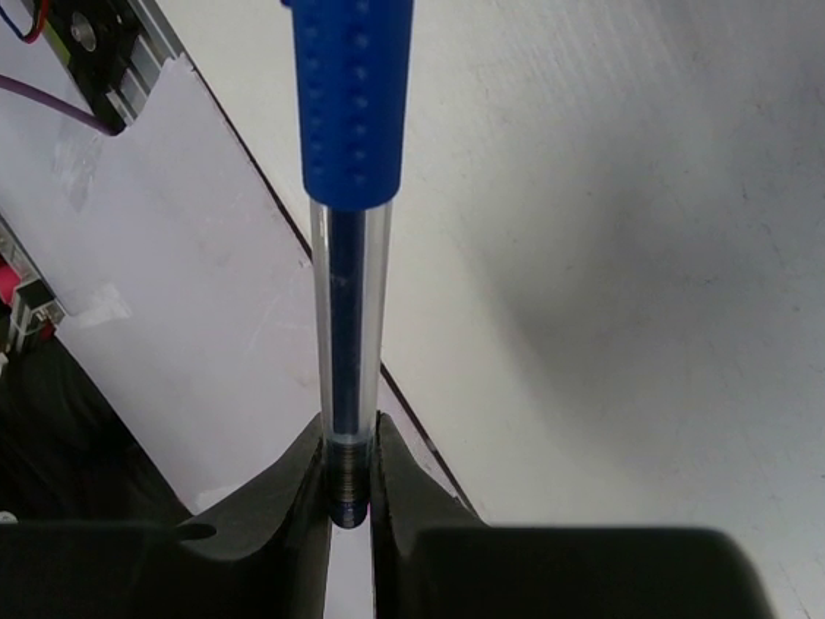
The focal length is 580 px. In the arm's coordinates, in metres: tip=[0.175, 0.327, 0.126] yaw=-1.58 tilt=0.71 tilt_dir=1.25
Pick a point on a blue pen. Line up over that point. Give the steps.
Blue pen: pixel (351, 43)
Going straight down, the gripper lands at: (553, 259)
Offset right in the picture ~ 0.026 m, after correcting for the viewing angle (in raw pixels, the point is left of the landing spot)
Offset up in the picture ~ 0.095 m
Picture right, in the arm's axes = (cos(yaw), sin(yaw)) = (cos(-1.58), sin(-1.58)) = (-0.009, -1.000)
Picture up, in the arm's axes = (-sin(yaw), cos(yaw)) = (1.000, -0.009)
Move = offset right * picture right + offset up * picture up = 0.026 * (-0.009, -1.000) + 0.095 * (1.000, -0.009) = (0.095, -0.027) m
New position = tip + move = (0.175, 0.327) + (0.095, -0.027) = (0.270, 0.300) m
Distance to move = sqrt(0.095**2 + (-0.027)**2) = 0.099 m
Lined up before moving (within 0.02 m)? 0.099 >= 0.02, so no
